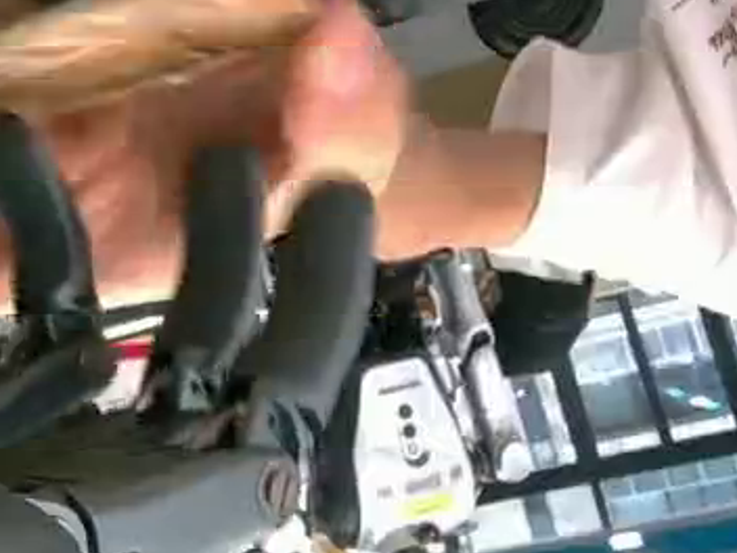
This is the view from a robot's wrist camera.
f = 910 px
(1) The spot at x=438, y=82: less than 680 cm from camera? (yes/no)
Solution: yes
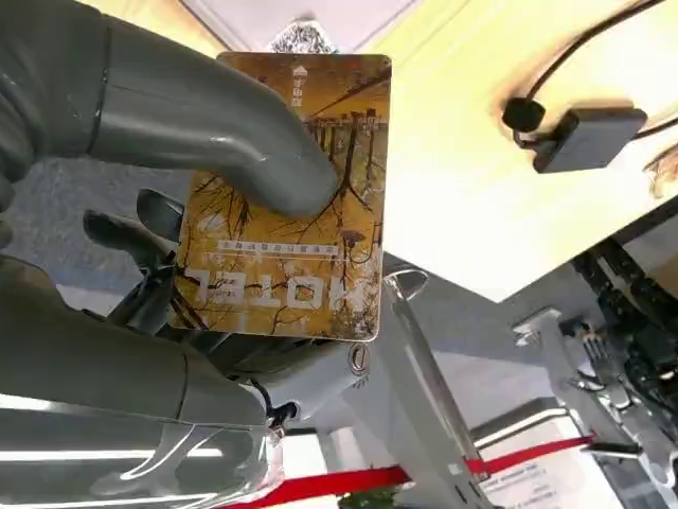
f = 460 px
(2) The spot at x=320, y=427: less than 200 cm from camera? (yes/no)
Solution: no
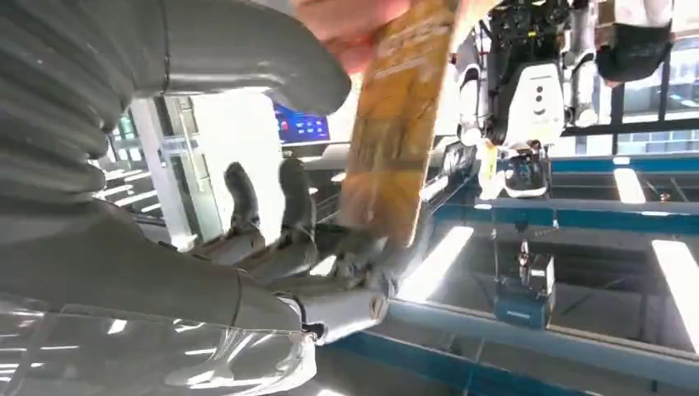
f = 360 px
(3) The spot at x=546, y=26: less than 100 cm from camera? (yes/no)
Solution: no
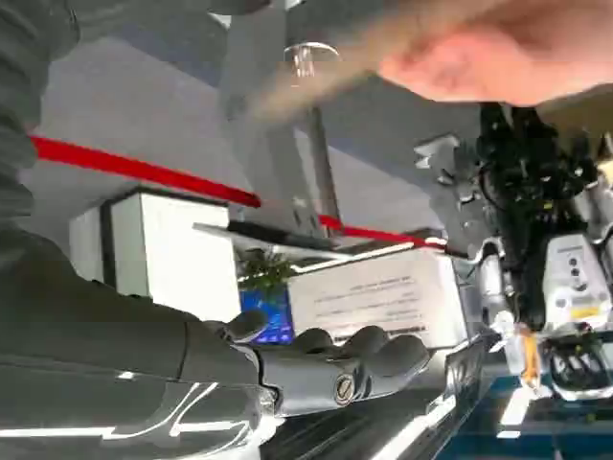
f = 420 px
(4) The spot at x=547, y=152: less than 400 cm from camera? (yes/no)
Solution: yes
